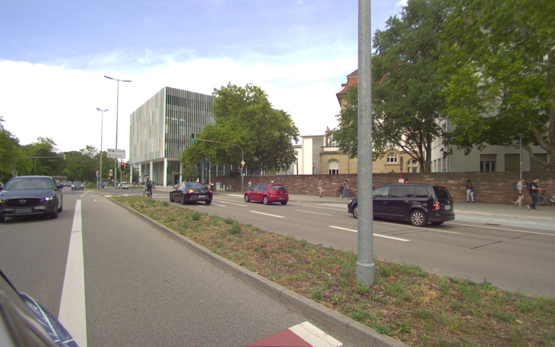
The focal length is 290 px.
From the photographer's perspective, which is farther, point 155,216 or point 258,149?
point 258,149

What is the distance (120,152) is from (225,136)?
11658mm

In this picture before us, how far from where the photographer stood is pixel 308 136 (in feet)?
237

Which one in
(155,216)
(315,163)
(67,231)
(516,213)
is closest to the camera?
(67,231)

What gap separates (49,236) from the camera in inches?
297

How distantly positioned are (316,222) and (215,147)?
28.4 meters

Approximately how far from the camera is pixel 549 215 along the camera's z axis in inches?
541

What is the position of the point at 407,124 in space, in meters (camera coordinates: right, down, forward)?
(9.28, -3.20, 19.98)

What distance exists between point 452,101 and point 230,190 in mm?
32011

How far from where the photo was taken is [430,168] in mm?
38431

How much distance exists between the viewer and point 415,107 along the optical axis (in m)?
20.2

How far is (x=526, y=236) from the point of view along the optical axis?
934 centimetres

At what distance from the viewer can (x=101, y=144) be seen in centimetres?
5329

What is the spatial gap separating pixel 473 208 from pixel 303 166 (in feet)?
206

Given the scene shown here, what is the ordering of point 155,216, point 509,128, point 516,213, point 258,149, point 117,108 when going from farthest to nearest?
point 258,149 > point 117,108 > point 509,128 > point 516,213 > point 155,216

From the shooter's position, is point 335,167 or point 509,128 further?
point 335,167

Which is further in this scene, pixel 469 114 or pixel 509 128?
pixel 509 128

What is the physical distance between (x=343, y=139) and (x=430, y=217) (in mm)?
14891

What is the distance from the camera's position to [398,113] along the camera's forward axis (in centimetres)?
1946

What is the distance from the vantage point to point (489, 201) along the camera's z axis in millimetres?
20512

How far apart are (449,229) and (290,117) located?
37137 millimetres

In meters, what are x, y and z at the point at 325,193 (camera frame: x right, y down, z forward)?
(5.43, 2.08, 30.16)

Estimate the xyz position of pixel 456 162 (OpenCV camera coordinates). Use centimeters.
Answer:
(1816, -99, 2860)
